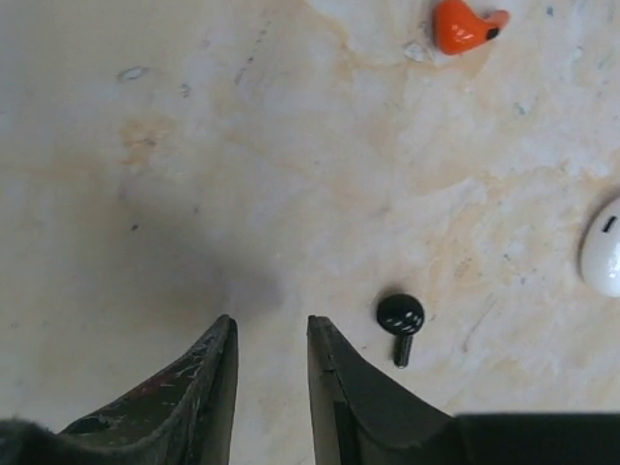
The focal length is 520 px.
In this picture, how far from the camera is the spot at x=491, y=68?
18.0 centimetres
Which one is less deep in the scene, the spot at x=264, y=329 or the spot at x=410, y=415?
the spot at x=410, y=415
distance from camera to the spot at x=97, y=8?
10.9 centimetres
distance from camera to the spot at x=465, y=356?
22.5 centimetres
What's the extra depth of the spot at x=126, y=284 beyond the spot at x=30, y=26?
2.8 centimetres
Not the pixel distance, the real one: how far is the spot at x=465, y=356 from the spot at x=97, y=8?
19.1 centimetres
